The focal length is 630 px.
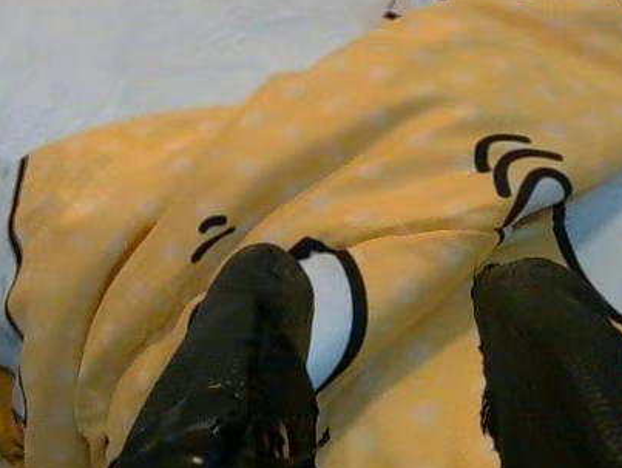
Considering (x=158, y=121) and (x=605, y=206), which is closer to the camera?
(x=605, y=206)

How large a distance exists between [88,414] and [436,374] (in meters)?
0.185

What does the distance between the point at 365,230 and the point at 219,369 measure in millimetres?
202

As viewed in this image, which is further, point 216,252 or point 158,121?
point 158,121

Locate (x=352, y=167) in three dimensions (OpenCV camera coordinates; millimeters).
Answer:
(20, -31, 295)

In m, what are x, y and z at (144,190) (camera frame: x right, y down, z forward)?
(-0.089, -0.023, 0.341)

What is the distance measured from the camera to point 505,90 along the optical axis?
0.309m

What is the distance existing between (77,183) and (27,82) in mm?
188

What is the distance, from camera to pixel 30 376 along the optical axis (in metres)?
0.346

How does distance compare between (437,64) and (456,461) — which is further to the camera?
(437,64)

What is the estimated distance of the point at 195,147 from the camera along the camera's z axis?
1.139ft

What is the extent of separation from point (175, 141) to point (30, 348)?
13.9cm

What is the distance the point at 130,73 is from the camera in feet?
1.623

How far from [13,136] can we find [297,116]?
25.6 centimetres

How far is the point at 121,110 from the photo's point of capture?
0.454m

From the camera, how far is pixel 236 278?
9.4 centimetres

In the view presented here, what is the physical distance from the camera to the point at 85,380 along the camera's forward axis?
0.325m

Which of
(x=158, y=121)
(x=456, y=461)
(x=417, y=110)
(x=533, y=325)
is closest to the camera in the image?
(x=533, y=325)

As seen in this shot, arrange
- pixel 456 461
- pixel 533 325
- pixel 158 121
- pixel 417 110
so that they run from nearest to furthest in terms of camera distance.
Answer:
pixel 533 325
pixel 456 461
pixel 417 110
pixel 158 121

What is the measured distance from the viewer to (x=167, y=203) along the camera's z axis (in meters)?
0.328

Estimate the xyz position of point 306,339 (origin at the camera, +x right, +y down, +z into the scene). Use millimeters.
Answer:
(-1, 17, 99)

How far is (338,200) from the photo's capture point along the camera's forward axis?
0.286 m

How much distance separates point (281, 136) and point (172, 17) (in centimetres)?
31.5
